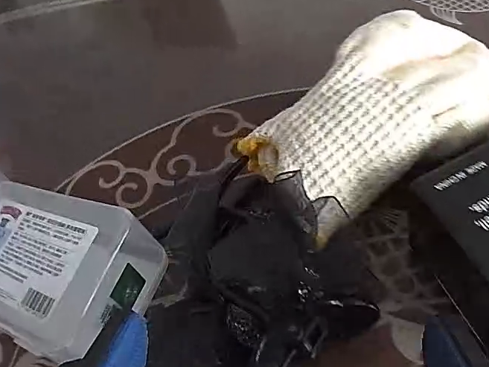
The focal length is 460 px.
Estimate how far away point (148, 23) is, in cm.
30.2
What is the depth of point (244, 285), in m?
0.125
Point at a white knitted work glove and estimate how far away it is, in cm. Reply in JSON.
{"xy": [397, 116], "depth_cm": 14.5}
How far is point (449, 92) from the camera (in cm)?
14.6
